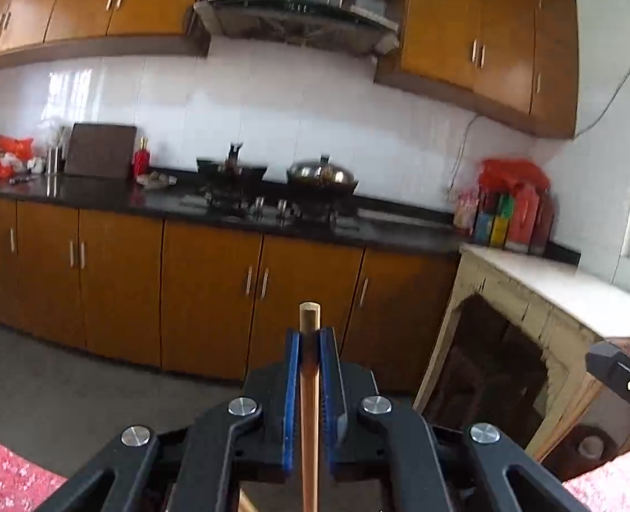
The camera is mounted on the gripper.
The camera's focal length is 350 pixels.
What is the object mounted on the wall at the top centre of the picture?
A range hood
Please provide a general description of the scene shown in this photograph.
The photograph shows a kitchen with brown wooden cabinets, a dark countertop and a white tiled wall. Cookware rests on a stove along the counter, and a worn table with a white top stands to the right. In the foreground, a dark gripper holds an upright wooden stick.
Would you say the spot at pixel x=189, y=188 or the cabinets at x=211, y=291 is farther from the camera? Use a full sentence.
Of the spot at pixel x=189, y=188 and the cabinets at x=211, y=291, the more remote from the camera is the spot at pixel x=189, y=188.
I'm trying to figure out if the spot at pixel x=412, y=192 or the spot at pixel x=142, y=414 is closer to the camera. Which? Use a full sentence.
Between the spot at pixel x=142, y=414 and the spot at pixel x=412, y=192, the nearer to the camera turns out to be the spot at pixel x=142, y=414.
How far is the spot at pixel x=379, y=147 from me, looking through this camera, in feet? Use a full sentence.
In this image, the depth of the spot at pixel x=379, y=147 is roughly 5.6 ft.
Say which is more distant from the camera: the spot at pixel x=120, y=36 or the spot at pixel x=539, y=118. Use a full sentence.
Of the spot at pixel x=120, y=36 and the spot at pixel x=539, y=118, the one farther from the camera is the spot at pixel x=539, y=118.
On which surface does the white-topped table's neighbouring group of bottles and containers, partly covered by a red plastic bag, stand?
The group of bottles and containers stands on the black countertop.
